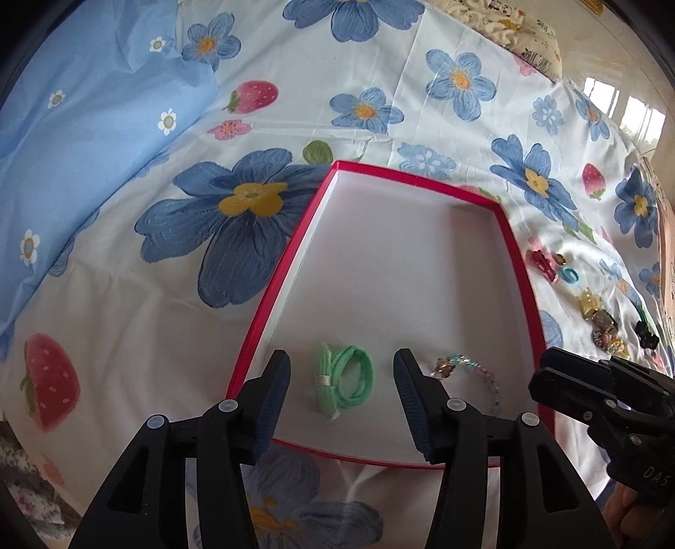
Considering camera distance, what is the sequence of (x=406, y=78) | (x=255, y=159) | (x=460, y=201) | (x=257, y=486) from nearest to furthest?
1. (x=257, y=486)
2. (x=460, y=201)
3. (x=255, y=159)
4. (x=406, y=78)

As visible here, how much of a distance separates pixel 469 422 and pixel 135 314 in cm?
25.0

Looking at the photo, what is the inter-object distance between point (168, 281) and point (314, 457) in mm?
197

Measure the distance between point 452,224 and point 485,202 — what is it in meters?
0.07

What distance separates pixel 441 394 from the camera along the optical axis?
0.08m

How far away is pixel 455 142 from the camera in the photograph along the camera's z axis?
17.79 inches

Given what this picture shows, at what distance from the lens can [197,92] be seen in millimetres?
350

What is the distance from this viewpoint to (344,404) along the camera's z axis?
0.472 ft

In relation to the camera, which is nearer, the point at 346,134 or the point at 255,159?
the point at 255,159

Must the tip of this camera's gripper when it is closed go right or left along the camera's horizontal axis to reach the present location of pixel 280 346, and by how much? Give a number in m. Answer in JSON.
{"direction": "left", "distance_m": 0.041}

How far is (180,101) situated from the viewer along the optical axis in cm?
32.0

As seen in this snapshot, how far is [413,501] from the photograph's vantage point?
0.11 meters

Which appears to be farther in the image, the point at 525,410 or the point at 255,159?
the point at 255,159

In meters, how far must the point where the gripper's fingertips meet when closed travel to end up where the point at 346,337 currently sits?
0.05

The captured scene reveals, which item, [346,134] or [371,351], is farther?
[346,134]

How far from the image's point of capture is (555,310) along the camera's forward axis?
0.23 metres

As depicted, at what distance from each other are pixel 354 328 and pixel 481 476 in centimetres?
14.4

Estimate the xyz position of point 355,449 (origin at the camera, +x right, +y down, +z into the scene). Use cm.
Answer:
(0.8, 9.5, 13.4)

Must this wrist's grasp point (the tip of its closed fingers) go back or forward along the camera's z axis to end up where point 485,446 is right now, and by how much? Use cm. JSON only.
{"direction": "back", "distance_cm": 7.5}

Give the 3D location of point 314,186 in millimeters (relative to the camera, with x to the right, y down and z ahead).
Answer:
(-32, -124, 294)

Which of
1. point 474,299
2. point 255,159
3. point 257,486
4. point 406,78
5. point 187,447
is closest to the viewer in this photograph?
point 187,447

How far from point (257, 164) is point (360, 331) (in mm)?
295

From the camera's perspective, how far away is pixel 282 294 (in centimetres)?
18.7

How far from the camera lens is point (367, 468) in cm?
12.8

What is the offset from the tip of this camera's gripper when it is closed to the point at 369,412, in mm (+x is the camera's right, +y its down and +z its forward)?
(17, 42, 19)

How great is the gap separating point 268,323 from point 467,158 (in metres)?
0.50

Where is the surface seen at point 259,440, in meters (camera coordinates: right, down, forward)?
(-0.025, 0.047, 0.068)
